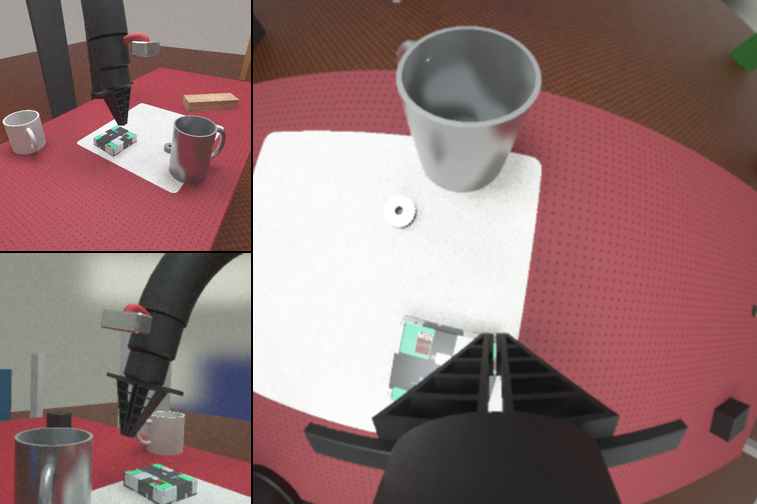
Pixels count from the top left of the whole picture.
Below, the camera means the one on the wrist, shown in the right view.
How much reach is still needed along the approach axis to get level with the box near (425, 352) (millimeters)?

48 mm

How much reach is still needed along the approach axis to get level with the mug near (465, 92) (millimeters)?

77 mm

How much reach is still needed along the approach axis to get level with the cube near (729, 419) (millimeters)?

54 mm

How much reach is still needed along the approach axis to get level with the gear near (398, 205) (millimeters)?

81 mm

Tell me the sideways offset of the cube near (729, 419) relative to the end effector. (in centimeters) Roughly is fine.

Right: 34 cm

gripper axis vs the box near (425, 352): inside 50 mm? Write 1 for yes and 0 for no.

0

